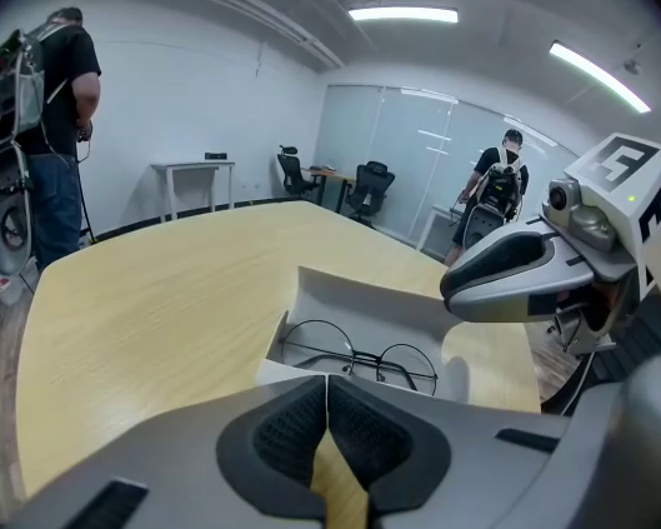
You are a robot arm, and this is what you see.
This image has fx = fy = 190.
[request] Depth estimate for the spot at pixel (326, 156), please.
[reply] Looks like 356.7cm.
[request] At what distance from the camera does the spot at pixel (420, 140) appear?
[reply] The depth is 270.0cm.
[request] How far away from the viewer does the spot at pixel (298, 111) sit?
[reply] Depth: 299.8cm.
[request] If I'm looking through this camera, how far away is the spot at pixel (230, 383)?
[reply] That's 10.8cm.
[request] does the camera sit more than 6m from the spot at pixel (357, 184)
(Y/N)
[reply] N.
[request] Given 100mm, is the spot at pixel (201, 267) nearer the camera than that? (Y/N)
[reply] N.
